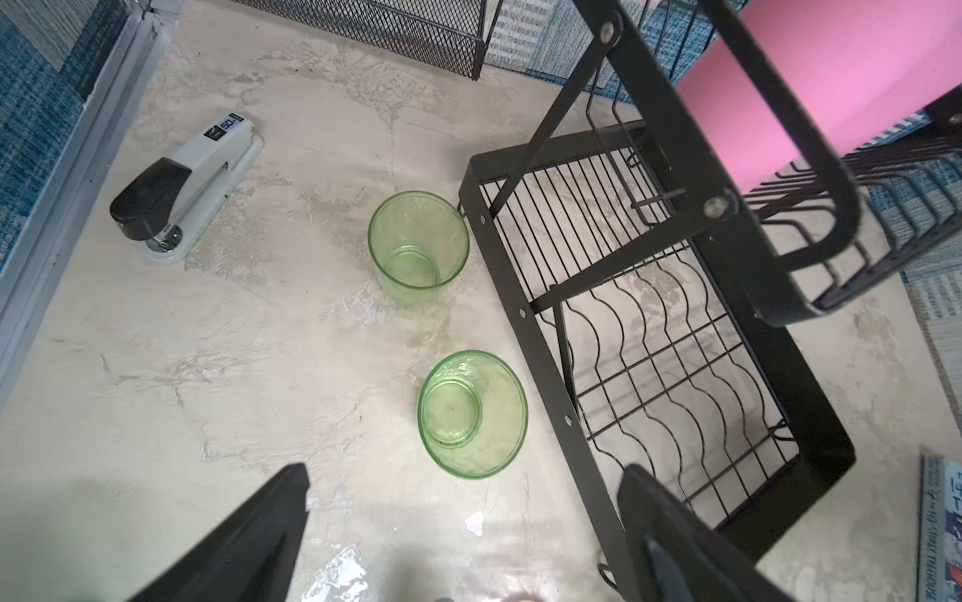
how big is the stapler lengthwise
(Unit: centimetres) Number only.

14.4

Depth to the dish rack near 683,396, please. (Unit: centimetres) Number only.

37.9

